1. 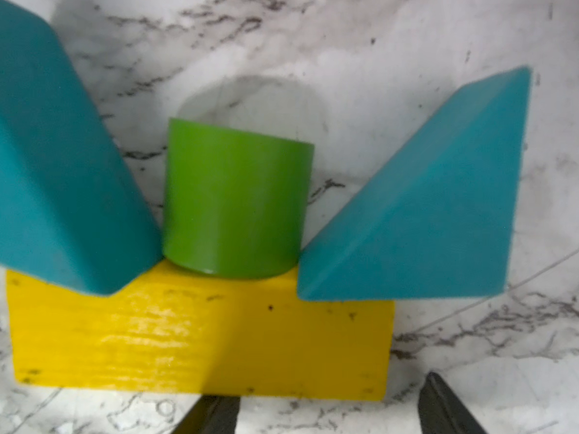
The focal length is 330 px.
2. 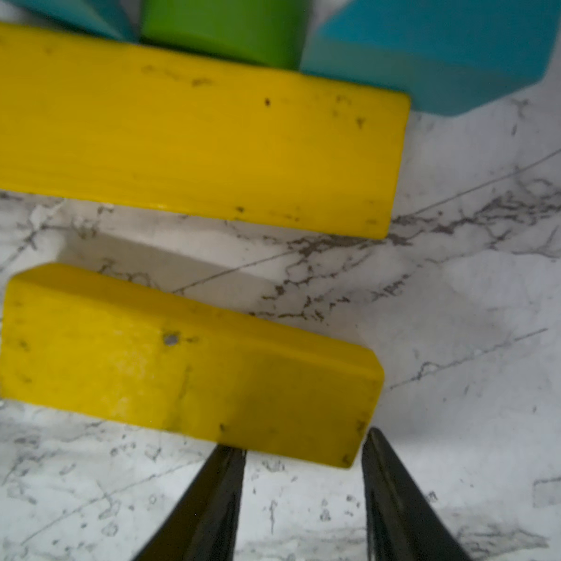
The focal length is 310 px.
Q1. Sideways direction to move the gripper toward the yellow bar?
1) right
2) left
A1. 2

